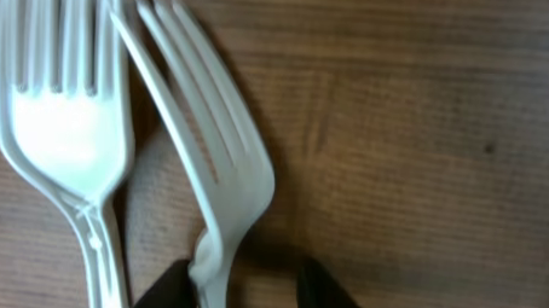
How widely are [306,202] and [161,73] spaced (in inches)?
1.73

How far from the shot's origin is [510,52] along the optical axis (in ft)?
0.260

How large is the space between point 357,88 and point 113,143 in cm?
5.3

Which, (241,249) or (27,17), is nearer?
(27,17)

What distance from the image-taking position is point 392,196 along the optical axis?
0.092 m

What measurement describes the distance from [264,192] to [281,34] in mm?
35

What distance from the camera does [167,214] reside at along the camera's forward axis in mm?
96

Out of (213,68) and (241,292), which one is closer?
(213,68)

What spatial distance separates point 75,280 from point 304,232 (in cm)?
6.4

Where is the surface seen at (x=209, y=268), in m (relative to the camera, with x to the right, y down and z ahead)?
(-0.015, 0.027, 0.093)

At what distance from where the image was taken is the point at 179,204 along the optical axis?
9.4cm

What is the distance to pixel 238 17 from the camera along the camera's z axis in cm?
7.8

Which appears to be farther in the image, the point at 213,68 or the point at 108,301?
the point at 108,301

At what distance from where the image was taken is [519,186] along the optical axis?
90 millimetres

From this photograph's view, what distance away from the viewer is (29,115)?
8.1cm

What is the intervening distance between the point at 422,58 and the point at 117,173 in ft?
0.226

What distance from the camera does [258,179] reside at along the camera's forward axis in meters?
0.088

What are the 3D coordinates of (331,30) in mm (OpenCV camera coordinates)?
(11, -25, 79)

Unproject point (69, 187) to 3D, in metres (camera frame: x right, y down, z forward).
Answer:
(-0.047, 0.008, 0.088)

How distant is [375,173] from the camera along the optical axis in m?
0.090

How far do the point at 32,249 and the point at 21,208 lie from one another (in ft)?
0.041
